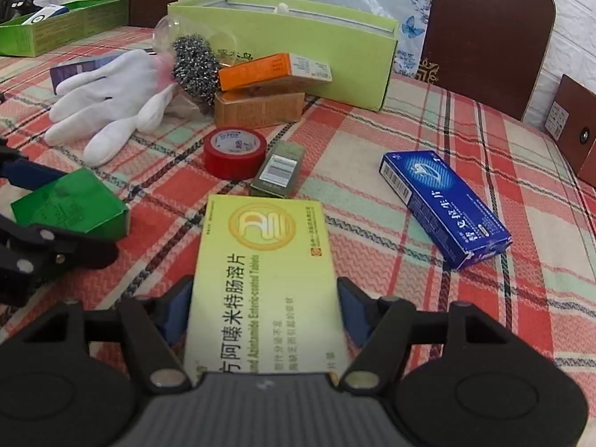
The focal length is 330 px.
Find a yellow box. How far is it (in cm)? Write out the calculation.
Position in the image: (264, 270)
Edge pixels: (193, 287), (336, 279)
Span in pixels = sqrt((336 - 193)^2 + (287 - 279)^2) = 143 px
Real span: about 5.8 cm
Distance from the camera = focal length * real span / span in pixels = 330 * 5.8 / 143 = 13.4 cm
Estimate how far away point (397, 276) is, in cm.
17.4
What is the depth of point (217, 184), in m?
0.22
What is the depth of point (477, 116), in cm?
36.6
